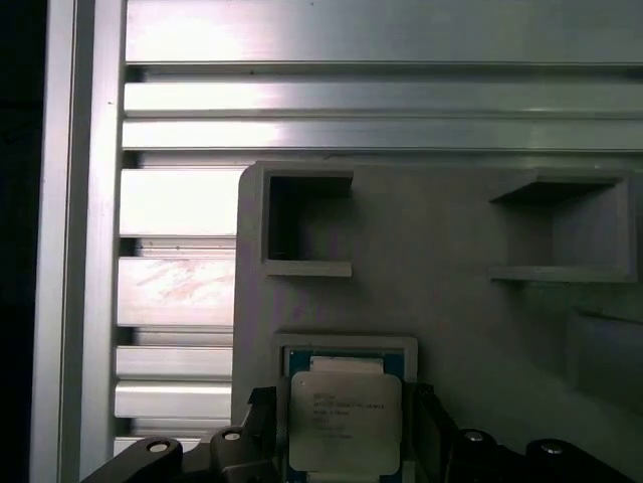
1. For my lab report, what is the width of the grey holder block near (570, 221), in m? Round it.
roughly 0.05 meters
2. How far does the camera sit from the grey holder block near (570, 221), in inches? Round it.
roughly 6 inches
